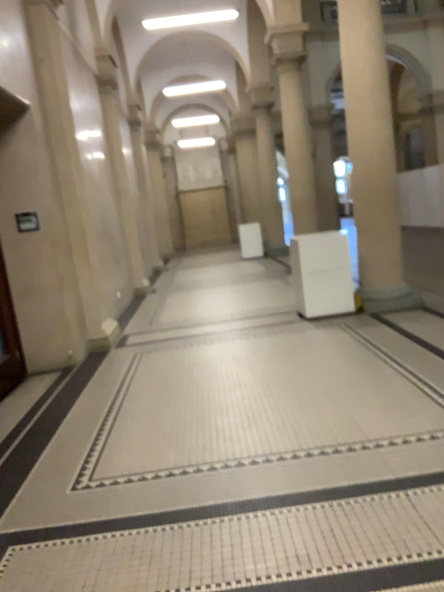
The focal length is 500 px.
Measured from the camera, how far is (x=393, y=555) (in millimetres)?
1988

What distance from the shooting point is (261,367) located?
449cm

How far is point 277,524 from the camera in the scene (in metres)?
2.26

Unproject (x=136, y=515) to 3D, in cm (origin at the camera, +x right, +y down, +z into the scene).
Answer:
(-43, 110, 248)

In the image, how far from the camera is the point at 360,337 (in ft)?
16.4

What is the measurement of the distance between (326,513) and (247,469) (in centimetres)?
59

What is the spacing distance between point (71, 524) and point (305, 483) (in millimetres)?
1180

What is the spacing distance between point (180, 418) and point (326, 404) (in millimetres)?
1040

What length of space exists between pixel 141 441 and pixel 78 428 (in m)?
0.63

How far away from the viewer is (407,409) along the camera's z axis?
10.6 ft

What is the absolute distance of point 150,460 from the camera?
9.98 feet

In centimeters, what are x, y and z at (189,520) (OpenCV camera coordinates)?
(-16, 108, 238)

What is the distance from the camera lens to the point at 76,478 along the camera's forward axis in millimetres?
2928

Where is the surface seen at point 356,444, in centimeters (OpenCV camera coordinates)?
(76, 86, 288)

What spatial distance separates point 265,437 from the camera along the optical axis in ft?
10.3

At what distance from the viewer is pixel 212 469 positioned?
2830mm
